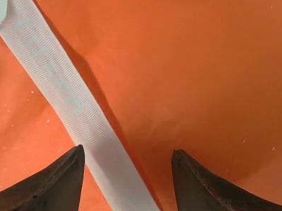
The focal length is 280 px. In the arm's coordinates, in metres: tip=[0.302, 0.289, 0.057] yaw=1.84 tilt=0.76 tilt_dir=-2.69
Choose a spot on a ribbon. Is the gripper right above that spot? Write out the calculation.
Ribbon: at (54, 83)
Spot straight below the gripper: (129, 151)
Error right in the image ~ -0.043 m
Error up in the image ~ 0.038 m
Image right, in the arm's axes = (cos(yaw), sin(yaw)) = (cos(1.84), sin(1.84)) = (-0.266, 0.964)
Image up, in the arm's axes = (-sin(yaw), cos(yaw)) = (-0.964, -0.266)
Move = error right * image right + error up * image up = -0.043 * (-0.266, 0.964) + 0.038 * (-0.964, -0.266) = (-0.025, -0.052) m
New position = tip + move = (0.302, 0.289) + (-0.025, -0.052) = (0.277, 0.237) m
Distance to move = sqrt((-0.025)**2 + (-0.052)**2) = 0.058 m
Lined up (within 0.02 m)? 0.058 >= 0.02, so no
